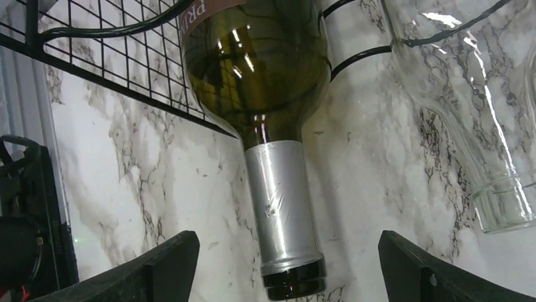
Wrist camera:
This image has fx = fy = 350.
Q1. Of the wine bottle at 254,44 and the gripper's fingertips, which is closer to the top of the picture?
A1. The wine bottle at 254,44

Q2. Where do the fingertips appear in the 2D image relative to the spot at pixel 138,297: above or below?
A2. Above

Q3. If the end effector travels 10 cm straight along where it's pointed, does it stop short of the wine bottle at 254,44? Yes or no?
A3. No

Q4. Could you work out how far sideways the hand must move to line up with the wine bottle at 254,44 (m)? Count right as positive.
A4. -0.016

